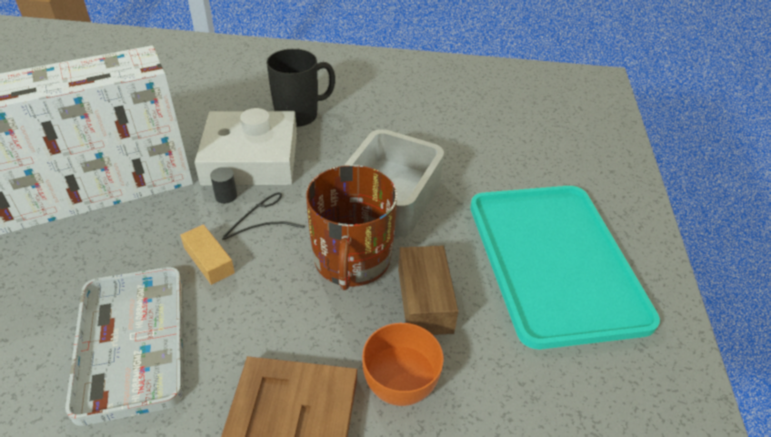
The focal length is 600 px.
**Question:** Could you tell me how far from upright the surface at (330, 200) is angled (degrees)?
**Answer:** 1°

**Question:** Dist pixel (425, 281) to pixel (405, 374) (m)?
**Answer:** 0.098 metres

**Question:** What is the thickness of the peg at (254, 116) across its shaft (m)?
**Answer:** 0.038 metres

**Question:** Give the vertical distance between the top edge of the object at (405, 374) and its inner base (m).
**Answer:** 0.033 metres

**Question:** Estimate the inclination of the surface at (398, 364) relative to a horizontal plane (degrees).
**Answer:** 0°

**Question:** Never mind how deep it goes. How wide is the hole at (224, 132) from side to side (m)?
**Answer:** 0.018 metres

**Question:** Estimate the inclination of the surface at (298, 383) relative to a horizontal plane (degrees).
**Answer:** 0°

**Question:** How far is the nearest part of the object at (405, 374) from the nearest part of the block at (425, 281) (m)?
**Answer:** 0.008 metres

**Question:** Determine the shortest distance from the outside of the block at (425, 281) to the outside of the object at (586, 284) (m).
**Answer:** 0.060 metres

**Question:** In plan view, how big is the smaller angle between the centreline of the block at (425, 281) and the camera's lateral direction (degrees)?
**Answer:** 85°

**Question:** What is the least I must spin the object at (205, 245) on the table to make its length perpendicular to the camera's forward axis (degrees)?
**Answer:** 52°

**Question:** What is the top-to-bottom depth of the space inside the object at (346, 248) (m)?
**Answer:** 0.098 metres

